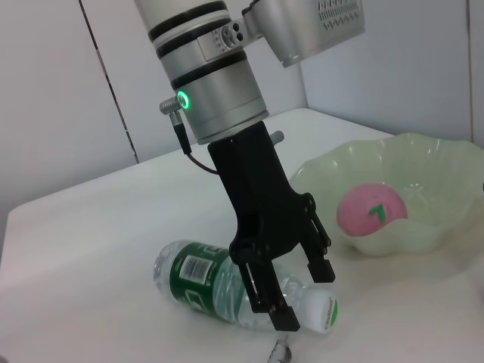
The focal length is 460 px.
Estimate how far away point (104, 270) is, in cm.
54.8
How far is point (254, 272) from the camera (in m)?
0.314
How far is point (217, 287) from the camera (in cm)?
38.7
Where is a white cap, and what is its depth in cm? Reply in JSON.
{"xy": [316, 313], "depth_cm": 34.9}
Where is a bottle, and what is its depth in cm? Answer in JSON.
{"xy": [197, 275], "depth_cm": 40.2}
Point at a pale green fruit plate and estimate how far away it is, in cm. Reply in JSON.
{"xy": [435, 174], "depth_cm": 52.9}
